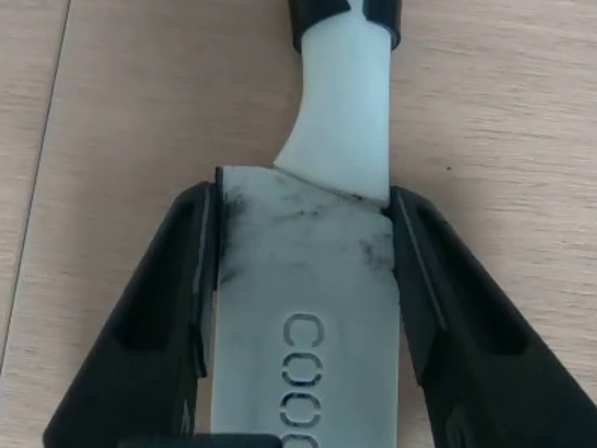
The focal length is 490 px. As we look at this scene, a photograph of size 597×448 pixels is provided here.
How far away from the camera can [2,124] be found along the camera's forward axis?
13.9 centimetres

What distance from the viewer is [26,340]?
130 millimetres

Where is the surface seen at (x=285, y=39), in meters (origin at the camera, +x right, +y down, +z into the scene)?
(-0.004, -0.057, 0.150)

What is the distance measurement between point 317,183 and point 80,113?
0.08 m

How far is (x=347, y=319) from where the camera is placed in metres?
0.12

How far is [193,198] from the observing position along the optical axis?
11.1 centimetres

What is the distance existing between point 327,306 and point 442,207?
5.2 centimetres

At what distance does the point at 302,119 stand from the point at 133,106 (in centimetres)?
5.4

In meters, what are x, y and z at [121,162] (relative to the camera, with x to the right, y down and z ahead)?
(-0.052, -0.018, 0.140)

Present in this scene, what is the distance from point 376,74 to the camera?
12.7 cm

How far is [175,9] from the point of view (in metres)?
0.15

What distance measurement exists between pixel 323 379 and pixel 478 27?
0.387 feet

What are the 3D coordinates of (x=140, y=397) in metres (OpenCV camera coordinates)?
(-0.023, 0.025, 0.071)

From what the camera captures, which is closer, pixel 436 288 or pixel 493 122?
pixel 436 288

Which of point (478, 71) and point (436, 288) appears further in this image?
point (478, 71)

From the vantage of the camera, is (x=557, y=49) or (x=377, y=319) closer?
(x=377, y=319)

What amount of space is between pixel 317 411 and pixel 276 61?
9.9 cm

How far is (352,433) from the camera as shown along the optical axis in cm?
11.5

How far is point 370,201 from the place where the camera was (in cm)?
11.9

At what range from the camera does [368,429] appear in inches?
4.54

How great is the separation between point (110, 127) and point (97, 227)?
0.098ft
